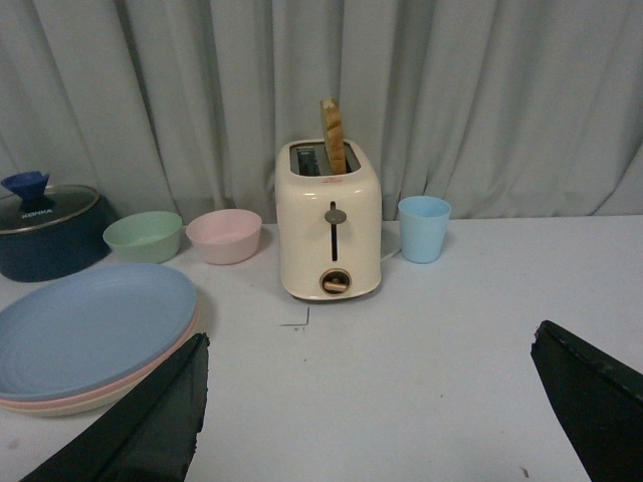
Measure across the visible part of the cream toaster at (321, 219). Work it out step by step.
True size ≈ 12.5 cm
Edges: (277, 222), (381, 215)
Size in pixels = sqrt((381 - 277)^2 + (222 - 215)^2) = 104 px
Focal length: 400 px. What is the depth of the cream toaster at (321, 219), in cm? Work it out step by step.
Distance from the camera = focal length * true size / size in pixels = 400 * 12.5 / 104 = 48.1 cm
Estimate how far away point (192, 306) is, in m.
0.462
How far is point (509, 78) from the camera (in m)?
0.581
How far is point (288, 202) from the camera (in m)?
0.458
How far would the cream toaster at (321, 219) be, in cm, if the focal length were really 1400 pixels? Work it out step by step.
Distance from the camera = focal length * true size / size in pixels = 1400 * 12.5 / 104 = 168.3 cm
